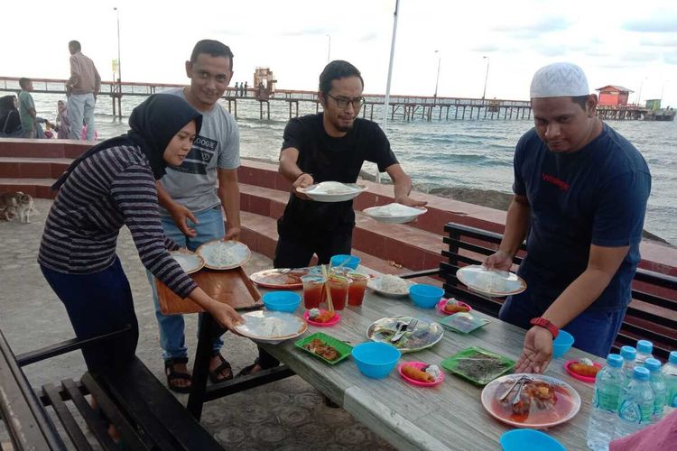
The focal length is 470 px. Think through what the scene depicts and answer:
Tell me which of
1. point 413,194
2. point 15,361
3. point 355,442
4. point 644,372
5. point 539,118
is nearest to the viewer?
point 644,372

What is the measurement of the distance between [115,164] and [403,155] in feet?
84.8

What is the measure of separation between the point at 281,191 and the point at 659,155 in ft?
115

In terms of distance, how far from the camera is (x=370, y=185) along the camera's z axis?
6.35m

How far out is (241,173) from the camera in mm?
7535

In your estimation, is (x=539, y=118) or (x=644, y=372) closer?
(x=644, y=372)

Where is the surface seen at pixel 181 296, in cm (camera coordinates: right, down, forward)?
(-62, 28, 189)

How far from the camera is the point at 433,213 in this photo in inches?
205

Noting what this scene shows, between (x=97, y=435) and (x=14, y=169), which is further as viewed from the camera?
(x=14, y=169)

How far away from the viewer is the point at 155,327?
3848 mm

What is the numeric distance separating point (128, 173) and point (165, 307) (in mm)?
594

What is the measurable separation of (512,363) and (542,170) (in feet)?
2.92

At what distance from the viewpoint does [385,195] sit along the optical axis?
5.59m

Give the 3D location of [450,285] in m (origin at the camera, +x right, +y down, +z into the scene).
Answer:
(0.79, 0.42, 3.33)

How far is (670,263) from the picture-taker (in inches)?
134

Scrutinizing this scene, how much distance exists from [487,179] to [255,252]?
17.3 meters

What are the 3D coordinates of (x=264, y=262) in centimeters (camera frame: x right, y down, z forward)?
(-87, 44, 552)

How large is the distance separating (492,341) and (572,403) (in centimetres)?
51

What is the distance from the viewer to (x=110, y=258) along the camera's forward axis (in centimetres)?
215

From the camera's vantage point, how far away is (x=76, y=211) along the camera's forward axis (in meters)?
1.94

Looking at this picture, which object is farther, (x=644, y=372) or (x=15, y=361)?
(x=15, y=361)

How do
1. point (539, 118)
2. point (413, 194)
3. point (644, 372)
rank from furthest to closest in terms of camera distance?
point (413, 194), point (539, 118), point (644, 372)

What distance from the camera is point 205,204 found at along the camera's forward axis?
2.97 m
